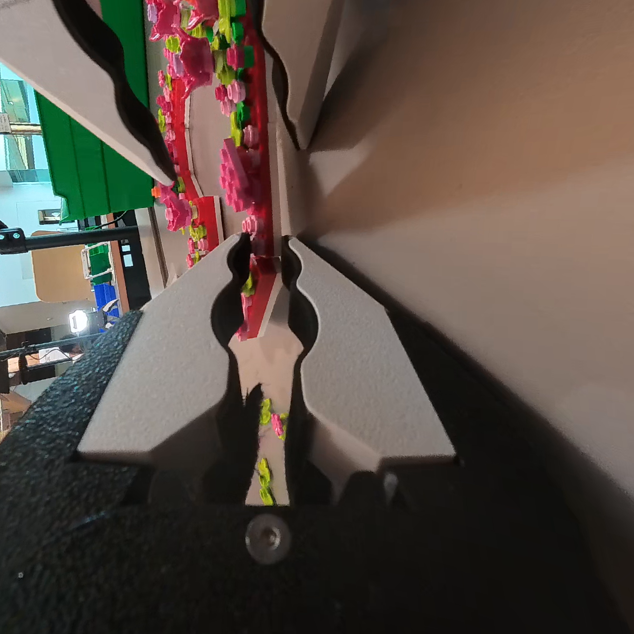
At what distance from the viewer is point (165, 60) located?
0.268 m

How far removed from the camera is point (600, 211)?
0.066 m

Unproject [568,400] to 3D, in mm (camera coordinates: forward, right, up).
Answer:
(77, 44, -14)

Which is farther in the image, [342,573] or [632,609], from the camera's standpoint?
[632,609]

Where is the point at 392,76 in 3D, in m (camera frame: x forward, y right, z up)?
(0.092, 0.018, 0.061)

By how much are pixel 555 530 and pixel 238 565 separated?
4.6 cm

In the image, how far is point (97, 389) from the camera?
0.071m

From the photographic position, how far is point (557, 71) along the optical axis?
0.065 metres

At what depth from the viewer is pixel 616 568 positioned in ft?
0.257

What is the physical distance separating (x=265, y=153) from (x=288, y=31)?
5.1cm

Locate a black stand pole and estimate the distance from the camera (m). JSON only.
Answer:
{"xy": [11, 241], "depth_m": 0.495}

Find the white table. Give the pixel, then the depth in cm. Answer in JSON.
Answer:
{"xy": [496, 168], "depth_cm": 7.7}

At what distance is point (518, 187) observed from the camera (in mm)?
75

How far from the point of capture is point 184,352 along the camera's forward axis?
0.265ft

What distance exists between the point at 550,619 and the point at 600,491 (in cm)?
3.4

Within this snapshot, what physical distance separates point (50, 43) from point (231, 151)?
0.060 meters

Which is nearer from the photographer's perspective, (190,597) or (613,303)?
(190,597)

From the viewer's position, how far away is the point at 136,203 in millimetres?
392
